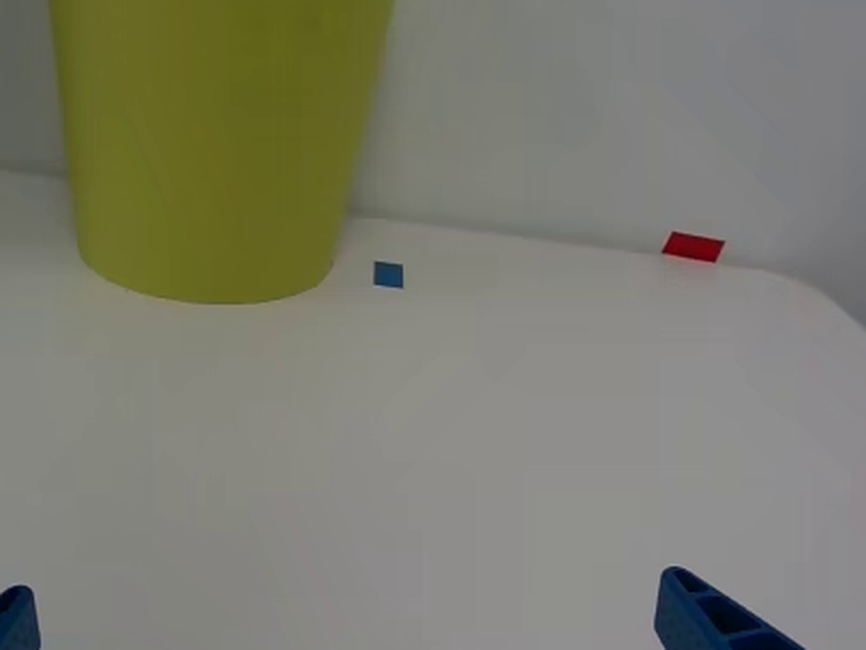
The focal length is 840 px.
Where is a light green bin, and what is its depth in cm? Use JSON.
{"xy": [217, 54], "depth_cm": 38.8}
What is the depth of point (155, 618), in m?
0.266
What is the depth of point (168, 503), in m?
0.315
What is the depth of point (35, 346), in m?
0.399
